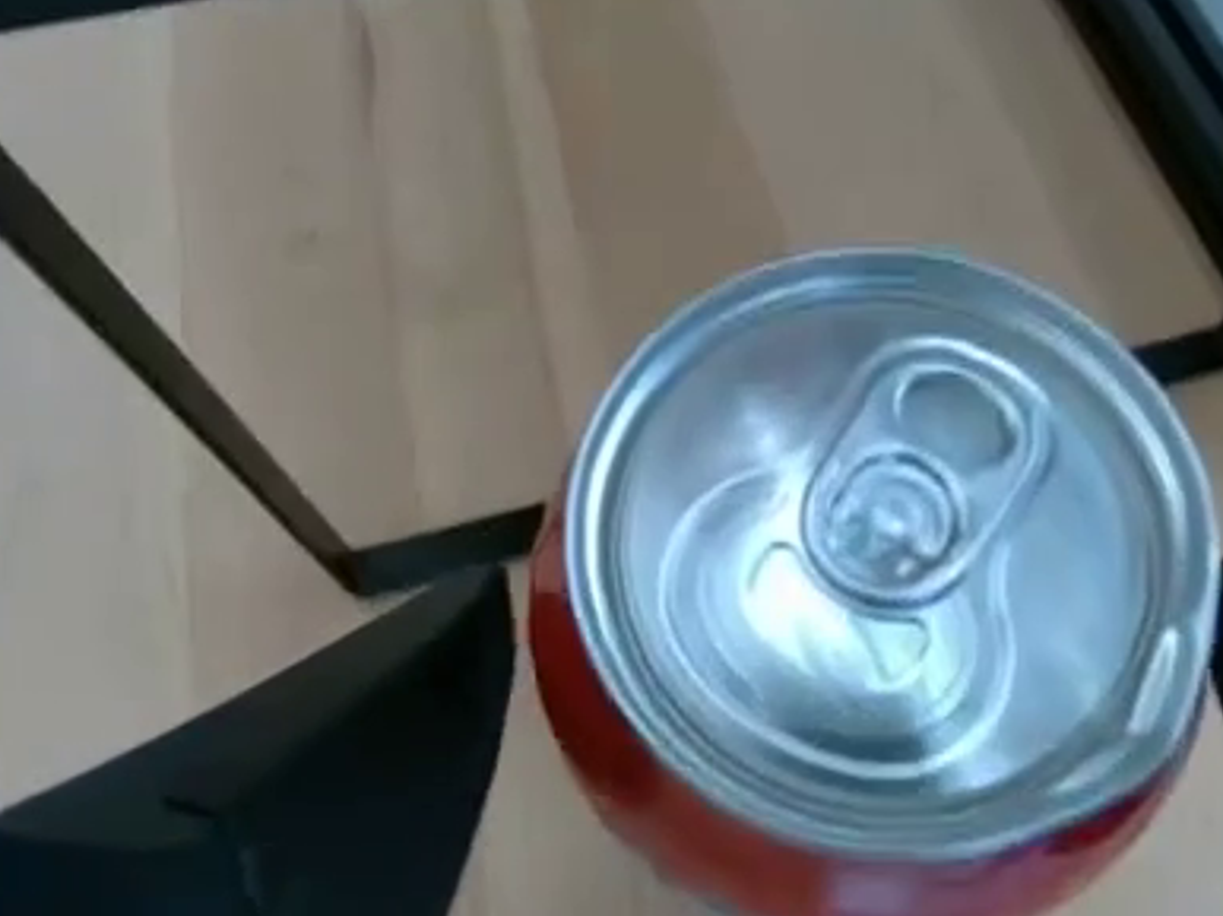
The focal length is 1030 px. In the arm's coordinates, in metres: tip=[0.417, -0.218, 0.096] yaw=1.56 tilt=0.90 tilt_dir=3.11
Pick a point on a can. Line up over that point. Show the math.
Can: pixel (879, 553)
Going straight down, the gripper lands at: (861, 628)
Gap right in the picture: about -0.002 m
Gap up in the picture: about -0.005 m (measured parallel to the ground, though from here the point appears above the landing spot)
Picture right, in the arm's axes = (cos(yaw), sin(yaw)) = (cos(1.56), sin(1.56)) = (0.011, 1.000)
Picture up, in the arm's axes = (-sin(yaw), cos(yaw)) = (-1.000, 0.011)
Move = gap right * picture right + gap up * picture up = -0.002 * (0.011, 1.000) + (-0.005) * (-1.000, 0.011) = (0.005, -0.002) m
Goal = tip + move = (0.417, -0.218) + (0.005, -0.002) = (0.422, -0.220) m
Length of the move = sqrt(0.005^2 + (-0.002)^2) = 0.005 m
Lined up to begin with (within 0.02 m)? 0.005 < 0.02, so yes
